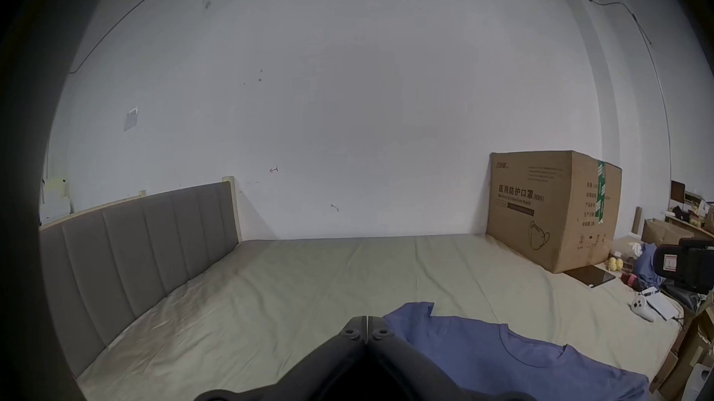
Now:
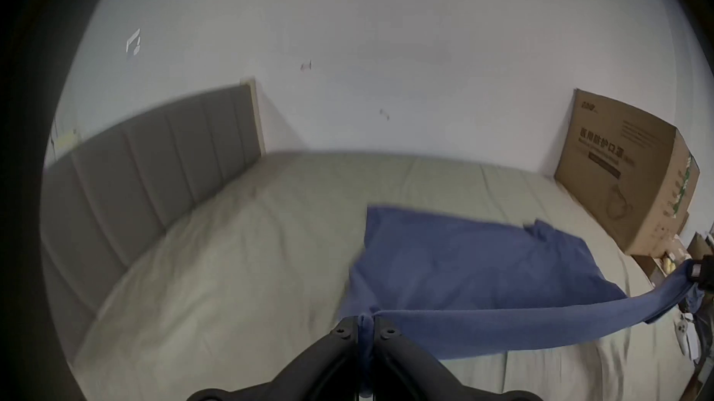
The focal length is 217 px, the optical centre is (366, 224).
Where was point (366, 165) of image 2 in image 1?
[322, 249]
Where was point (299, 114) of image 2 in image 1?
[268, 209]
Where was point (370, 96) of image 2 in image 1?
[323, 194]
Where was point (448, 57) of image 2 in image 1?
[380, 156]
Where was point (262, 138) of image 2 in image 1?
[239, 229]
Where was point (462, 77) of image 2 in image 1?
[392, 170]
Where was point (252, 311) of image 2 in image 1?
[243, 340]
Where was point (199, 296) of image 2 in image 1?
[202, 333]
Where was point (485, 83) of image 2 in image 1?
[411, 171]
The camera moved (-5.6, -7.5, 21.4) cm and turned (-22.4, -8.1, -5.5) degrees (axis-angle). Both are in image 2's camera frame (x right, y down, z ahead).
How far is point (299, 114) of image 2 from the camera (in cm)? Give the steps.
In image 1: (268, 209)
Lens distortion: too large to triangulate
Estimated depth ≈ 86.5 cm
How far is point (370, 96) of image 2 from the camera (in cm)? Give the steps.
In image 1: (323, 194)
Lens distortion: too large to triangulate
Estimated depth ≈ 79.6 cm
